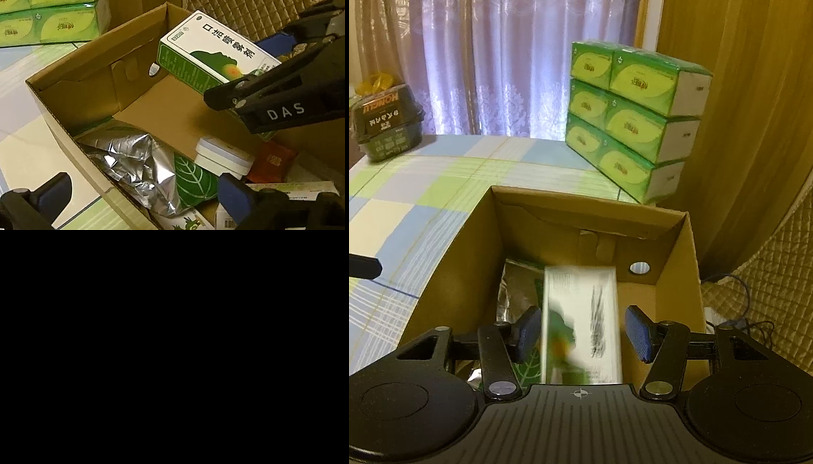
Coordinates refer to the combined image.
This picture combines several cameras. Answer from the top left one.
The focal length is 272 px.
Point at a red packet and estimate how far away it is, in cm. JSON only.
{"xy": [271, 162], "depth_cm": 29.3}
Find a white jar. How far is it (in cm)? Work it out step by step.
Location: (224, 156)
Opposite edges: (215, 174), (228, 146)
Size in pixels = sqrt((228 - 215)**2 + (174 - 146)**2) = 31 px
True size ~ 3.2 cm
Depth = focal length * true size / size in pixels = 272 * 3.2 / 31 = 28.1 cm
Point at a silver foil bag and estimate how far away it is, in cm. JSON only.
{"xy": [130, 166], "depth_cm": 28.7}
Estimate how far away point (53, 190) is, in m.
0.117
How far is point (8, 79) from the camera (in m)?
0.465
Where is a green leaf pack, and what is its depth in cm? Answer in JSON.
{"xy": [195, 181], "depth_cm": 26.1}
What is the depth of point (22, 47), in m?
0.531
